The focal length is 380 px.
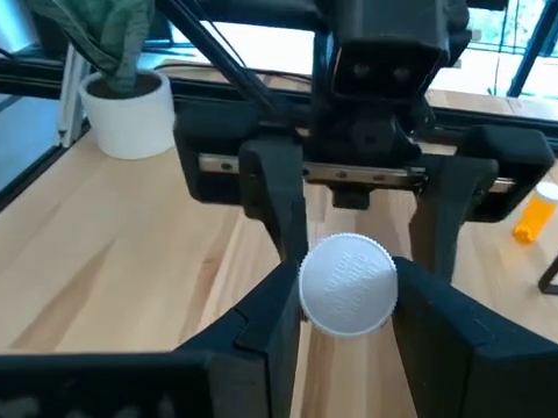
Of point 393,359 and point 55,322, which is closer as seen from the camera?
point 393,359

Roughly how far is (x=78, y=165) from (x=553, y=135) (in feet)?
2.051

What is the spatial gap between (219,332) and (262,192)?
10.8 centimetres

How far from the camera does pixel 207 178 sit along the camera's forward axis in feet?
0.665

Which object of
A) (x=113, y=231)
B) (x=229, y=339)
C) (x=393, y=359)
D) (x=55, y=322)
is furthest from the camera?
(x=113, y=231)

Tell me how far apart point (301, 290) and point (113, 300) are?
10.42 inches

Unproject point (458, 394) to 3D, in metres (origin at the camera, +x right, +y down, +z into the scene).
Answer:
(0.031, 0.032, 0.062)

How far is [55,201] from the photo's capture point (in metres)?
0.400

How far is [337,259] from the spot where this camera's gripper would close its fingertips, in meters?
0.015

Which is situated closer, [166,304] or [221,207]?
[166,304]

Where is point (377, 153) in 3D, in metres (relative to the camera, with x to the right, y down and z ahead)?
(0.049, -0.028, 0.184)

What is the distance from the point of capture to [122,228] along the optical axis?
37.3 centimetres

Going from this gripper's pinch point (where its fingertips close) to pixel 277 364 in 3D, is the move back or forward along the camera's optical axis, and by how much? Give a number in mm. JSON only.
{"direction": "back", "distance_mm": 39}

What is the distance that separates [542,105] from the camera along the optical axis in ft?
1.864

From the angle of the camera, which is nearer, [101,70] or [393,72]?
[393,72]

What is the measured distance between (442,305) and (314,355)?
224mm

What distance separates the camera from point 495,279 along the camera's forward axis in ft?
1.074

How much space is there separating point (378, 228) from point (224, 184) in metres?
0.215

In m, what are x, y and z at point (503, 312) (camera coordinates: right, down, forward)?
(0.191, 0.088, 0.302)

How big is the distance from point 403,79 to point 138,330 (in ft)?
0.840

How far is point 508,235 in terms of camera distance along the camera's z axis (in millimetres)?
368

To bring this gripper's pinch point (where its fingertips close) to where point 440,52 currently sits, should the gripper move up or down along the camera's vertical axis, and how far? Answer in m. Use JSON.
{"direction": "up", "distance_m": 0.080}

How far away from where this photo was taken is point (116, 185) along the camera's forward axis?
42.2cm

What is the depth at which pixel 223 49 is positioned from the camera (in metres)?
0.477

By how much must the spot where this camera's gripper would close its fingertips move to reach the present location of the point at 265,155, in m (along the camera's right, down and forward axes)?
(-0.026, -0.043, 0.063)

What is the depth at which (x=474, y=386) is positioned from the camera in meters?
0.057

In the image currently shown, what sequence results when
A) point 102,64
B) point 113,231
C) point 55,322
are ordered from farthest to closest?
1. point 102,64
2. point 113,231
3. point 55,322
